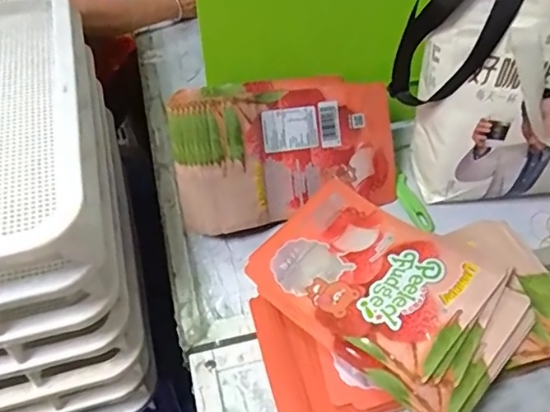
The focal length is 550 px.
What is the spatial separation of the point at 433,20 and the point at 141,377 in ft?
1.760

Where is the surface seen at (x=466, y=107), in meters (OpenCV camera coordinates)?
(0.214, -0.110, 0.615)

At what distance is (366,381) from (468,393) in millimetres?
93

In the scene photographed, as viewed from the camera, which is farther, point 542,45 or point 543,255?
point 543,255

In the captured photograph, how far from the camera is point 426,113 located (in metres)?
0.658

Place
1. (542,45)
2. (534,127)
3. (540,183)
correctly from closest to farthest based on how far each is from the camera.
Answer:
(542,45), (534,127), (540,183)

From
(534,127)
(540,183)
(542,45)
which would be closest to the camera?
(542,45)

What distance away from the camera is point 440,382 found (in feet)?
1.614

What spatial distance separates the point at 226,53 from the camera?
2.230 ft

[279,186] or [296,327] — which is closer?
[296,327]

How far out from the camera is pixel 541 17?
53.2 centimetres

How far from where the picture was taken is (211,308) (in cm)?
62.5

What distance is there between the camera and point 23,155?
56.0 centimetres

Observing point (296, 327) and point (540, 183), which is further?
point (540, 183)

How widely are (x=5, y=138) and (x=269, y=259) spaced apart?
307 mm

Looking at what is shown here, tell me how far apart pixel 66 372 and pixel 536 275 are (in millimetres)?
525

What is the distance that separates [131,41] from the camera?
999 millimetres

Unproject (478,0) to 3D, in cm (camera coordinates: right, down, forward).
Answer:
(20.2, -20.4, 54.6)

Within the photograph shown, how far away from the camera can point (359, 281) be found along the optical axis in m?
0.580

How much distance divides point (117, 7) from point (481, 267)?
70.9cm

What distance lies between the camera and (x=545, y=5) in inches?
20.70

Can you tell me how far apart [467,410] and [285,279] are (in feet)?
0.705

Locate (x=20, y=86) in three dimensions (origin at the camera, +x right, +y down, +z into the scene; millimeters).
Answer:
(-289, -136, 625)
